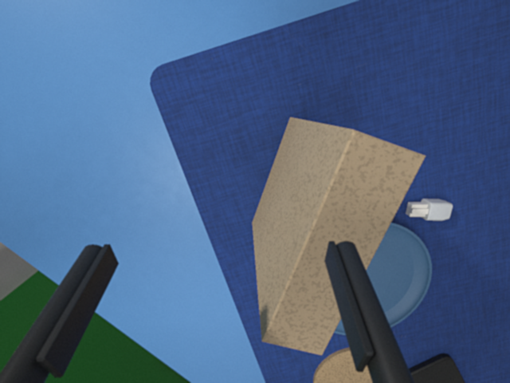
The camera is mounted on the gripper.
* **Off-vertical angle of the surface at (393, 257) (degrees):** 90
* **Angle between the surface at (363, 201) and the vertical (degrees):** 90
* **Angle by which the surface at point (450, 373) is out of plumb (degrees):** 90
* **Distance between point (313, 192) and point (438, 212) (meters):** 0.19
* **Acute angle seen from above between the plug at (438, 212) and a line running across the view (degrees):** 2
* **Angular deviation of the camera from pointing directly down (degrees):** 18
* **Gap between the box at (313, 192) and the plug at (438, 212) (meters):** 0.10
